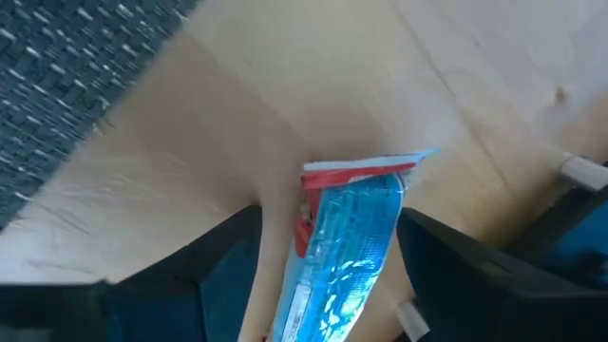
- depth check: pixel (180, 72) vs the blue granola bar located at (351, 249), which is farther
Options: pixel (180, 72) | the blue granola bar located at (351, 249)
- the blue granola bar located at (351, 249)
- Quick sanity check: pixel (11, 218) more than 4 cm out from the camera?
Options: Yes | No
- Yes
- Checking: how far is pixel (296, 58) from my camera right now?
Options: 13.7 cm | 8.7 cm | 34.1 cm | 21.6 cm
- 8.7 cm
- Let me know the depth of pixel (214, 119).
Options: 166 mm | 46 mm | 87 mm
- 87 mm
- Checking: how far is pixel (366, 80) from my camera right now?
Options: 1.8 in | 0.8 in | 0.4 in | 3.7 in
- 3.7 in
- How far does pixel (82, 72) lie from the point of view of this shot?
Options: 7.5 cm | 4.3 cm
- 7.5 cm
